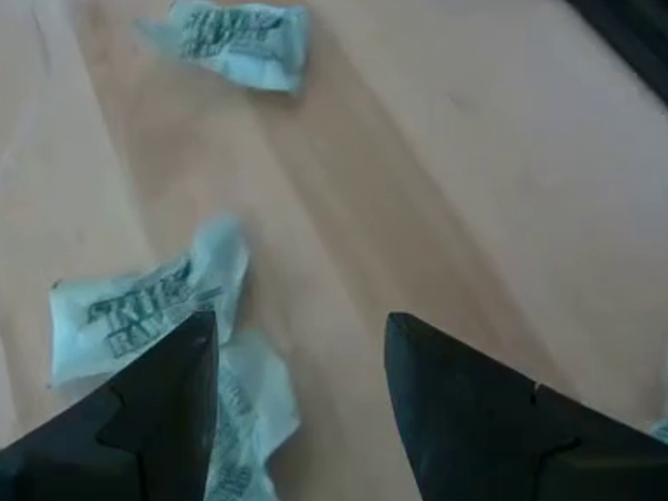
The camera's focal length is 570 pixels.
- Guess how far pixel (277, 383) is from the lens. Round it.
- about 0.13m
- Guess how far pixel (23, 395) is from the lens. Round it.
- about 0.13m
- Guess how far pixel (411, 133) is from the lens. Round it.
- about 0.16m
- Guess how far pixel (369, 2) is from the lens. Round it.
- about 0.18m
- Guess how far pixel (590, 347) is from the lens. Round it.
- about 0.14m
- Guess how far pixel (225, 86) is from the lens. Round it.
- about 0.17m
